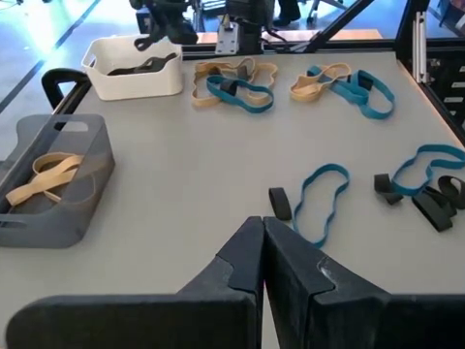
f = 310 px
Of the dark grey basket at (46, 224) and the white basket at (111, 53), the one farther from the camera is the white basket.
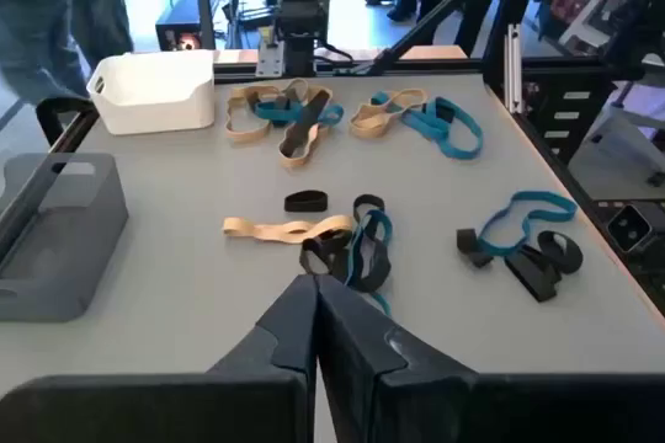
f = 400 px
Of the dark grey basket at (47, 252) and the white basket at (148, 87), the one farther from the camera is the white basket.
